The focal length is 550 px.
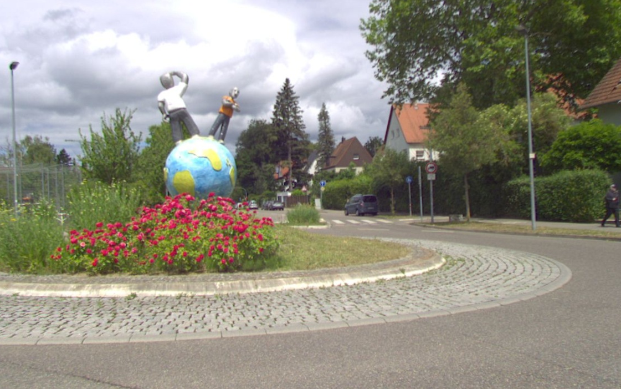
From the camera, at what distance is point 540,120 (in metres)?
30.0

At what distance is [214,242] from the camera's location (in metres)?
9.32

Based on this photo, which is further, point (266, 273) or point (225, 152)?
point (225, 152)

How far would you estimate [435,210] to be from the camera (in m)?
40.2

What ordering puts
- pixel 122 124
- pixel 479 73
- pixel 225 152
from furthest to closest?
pixel 479 73
pixel 122 124
pixel 225 152

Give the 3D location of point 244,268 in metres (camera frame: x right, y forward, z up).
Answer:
(-1.19, 9.86, -1.28)

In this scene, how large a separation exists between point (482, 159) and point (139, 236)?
2157 centimetres

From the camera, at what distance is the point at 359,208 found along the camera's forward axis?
45.3 metres

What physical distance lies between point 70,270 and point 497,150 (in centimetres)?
2549

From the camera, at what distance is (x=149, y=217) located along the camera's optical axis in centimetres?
1080

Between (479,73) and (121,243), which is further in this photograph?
(479,73)

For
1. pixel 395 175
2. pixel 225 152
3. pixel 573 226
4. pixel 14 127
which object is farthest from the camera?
pixel 395 175

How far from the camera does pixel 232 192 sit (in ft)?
39.7

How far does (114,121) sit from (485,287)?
2832cm

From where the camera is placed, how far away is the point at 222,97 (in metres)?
14.2

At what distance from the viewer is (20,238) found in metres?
9.52

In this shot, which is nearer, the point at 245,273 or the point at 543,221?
the point at 245,273

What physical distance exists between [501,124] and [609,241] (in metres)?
14.7

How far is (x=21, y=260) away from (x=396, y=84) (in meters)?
38.1

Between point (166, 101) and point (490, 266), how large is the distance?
28.2 feet

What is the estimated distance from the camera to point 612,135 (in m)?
26.4

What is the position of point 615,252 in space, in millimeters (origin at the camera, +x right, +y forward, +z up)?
(7552, 14083, -1410)

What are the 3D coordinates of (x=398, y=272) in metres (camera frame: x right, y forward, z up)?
(1.58, 10.12, -1.37)
